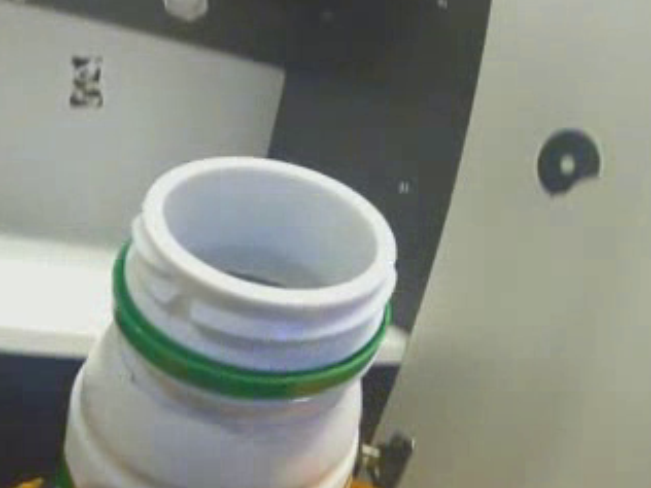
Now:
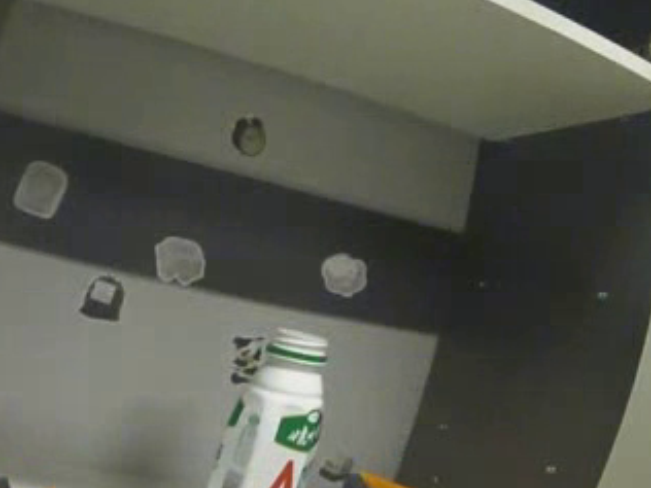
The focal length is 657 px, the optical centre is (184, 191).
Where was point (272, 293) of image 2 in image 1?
[110, 12]
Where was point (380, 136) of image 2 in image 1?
out of view
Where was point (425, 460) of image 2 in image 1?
hidden
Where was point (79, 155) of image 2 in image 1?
out of view
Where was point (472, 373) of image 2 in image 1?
[318, 100]
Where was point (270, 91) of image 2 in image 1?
out of view
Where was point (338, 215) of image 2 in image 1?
out of view
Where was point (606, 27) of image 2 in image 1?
out of view
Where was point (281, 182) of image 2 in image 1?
out of view
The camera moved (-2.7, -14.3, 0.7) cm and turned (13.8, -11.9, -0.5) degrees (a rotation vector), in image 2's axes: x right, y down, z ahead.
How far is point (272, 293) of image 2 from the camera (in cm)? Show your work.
In image 1: (110, 12)
Lens distortion: too large to triangulate
Depth by eye: about 60.8 cm
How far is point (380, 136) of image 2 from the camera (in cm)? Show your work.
In image 1: out of view, so can't triangulate
Depth by eye: about 63.1 cm
